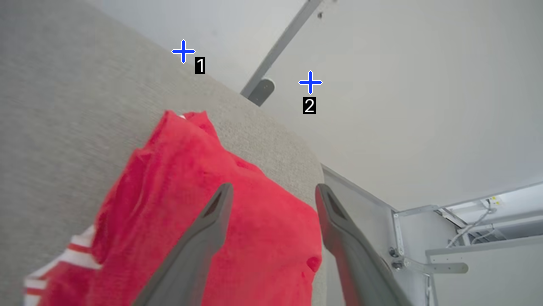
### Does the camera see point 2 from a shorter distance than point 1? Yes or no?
no

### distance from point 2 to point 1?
approximately 0.290 metres

